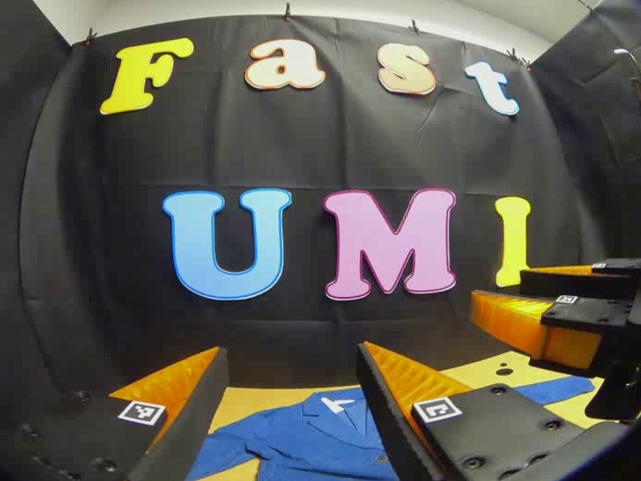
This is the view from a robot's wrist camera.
What's the depth of the yellow table seen at (238, 407) in this frame? (Unit: centimetres)
Answer: about 63.8 centimetres
Point (152, 172) — depth? (Unit: centimetres)
Answer: about 67.2 centimetres
Please tell me the depth of point (425, 144) as seen from the camera. (Unit: centimetres)
Answer: about 77.4 centimetres
What is the depth value of point (202, 167)? (Unit: centimetres)
Answer: about 69.2 centimetres
Let me check the distance from point (227, 87) to the yellow table seen at (238, 407). (Unit: centimetres)
Answer: about 99.1 centimetres
What's the length of the vector from point (361, 216) to point (425, 144)? (Unit: centimetres)
Answer: about 31.6 centimetres
